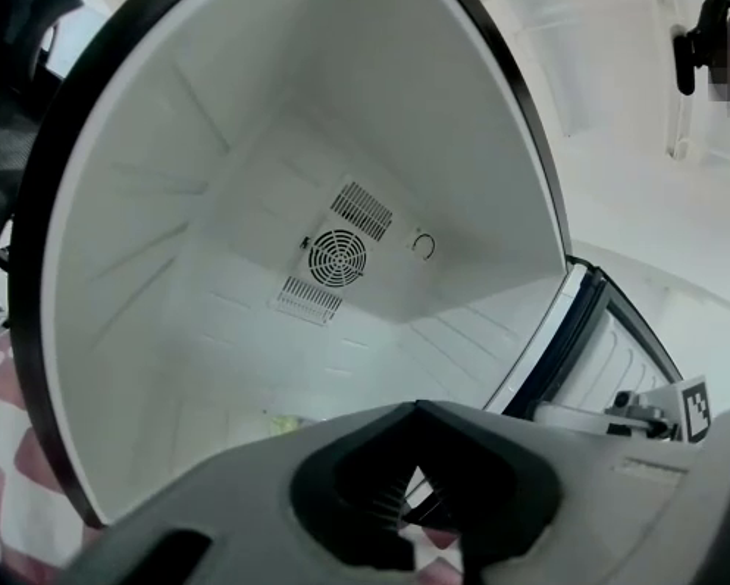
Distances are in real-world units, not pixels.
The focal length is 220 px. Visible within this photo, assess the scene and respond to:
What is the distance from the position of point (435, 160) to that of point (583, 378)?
33.4 centimetres

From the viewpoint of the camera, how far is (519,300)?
26.5cm

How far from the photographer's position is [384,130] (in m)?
0.193

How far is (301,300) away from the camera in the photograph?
323 mm

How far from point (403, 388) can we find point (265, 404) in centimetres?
23.6

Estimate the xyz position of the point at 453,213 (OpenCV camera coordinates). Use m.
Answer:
(0.123, -0.114, 0.290)

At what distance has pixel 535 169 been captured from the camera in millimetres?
134

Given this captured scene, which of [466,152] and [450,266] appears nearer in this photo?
[466,152]

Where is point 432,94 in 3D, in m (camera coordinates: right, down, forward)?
(0.042, -0.142, 0.123)

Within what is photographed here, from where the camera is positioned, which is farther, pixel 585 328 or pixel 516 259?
pixel 516 259

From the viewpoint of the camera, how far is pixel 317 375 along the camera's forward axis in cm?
38.1

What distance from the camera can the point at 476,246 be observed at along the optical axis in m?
0.334

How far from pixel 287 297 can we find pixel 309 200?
134 mm

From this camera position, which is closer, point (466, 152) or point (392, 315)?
point (466, 152)

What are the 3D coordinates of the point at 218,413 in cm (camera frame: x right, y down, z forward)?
(-21.2, 16.6, 27.0)

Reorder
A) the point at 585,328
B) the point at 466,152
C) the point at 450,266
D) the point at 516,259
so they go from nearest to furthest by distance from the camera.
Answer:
the point at 466,152 → the point at 585,328 → the point at 516,259 → the point at 450,266

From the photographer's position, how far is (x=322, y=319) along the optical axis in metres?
0.347

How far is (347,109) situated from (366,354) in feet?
1.234

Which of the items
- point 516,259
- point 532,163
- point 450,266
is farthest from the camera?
point 450,266

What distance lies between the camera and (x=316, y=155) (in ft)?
0.840

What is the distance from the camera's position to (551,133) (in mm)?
1672

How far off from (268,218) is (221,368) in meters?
0.224

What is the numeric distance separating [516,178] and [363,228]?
8.36 inches
